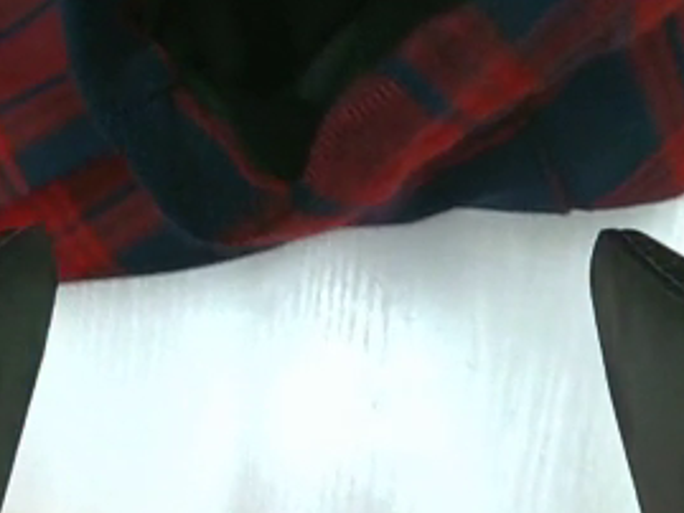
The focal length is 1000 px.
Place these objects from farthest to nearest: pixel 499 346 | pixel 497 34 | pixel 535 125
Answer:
pixel 499 346
pixel 535 125
pixel 497 34

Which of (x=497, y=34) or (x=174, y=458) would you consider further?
(x=174, y=458)

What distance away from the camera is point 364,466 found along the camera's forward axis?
0.936 ft

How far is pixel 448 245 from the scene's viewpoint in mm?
270

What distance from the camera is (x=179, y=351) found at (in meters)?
0.285

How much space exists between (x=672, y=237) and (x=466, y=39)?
15.8 centimetres

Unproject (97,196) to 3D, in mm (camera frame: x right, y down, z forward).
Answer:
(-62, -16, 255)

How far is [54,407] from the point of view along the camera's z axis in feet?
0.959

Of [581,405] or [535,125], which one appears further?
[581,405]

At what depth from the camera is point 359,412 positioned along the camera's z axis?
0.926 ft

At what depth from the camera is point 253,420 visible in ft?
0.939

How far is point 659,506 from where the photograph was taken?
12.4cm

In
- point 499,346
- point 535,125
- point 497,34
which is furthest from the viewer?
point 499,346

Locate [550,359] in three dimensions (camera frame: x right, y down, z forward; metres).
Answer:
(0.056, 0.027, 0.273)

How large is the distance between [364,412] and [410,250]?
0.048 m

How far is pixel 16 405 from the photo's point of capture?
142 mm

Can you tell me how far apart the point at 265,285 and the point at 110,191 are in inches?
2.00

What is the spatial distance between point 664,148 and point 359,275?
3.56 inches

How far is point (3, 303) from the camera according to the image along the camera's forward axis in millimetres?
135

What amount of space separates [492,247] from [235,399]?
8.4 centimetres

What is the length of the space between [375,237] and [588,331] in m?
0.063

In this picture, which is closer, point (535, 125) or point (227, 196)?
point (227, 196)

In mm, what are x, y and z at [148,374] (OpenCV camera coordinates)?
(-54, 33, 287)
